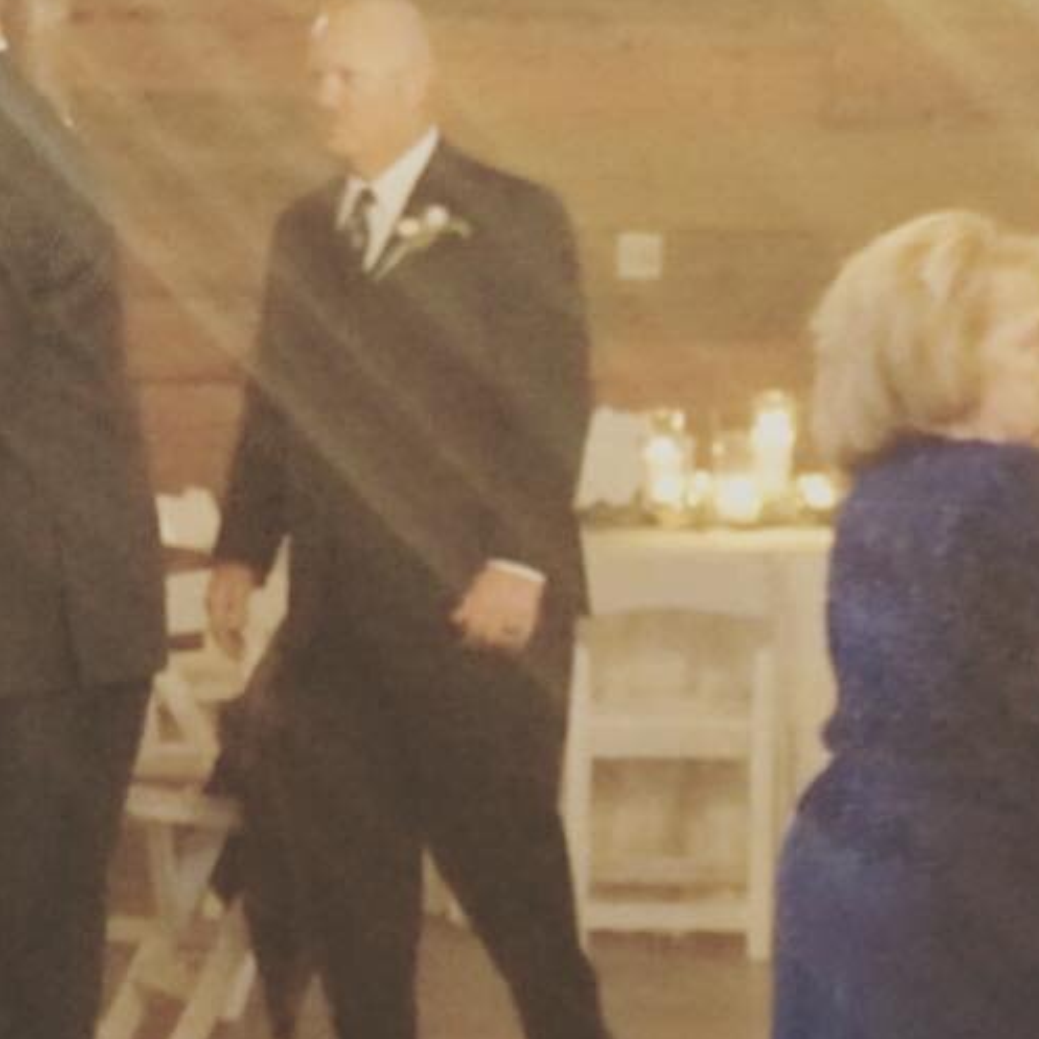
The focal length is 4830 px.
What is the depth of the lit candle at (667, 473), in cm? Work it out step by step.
Opposite edges: (670, 410), (672, 521)
Physical size ≈ 23.0 cm
Size in the image = √((672 − 670)² + (521 − 410)²) = 111 px
Distance from the camera = focal length × physical size ÷ size in the image = 4830 × 23.0 ÷ 111 = 1000.8 cm
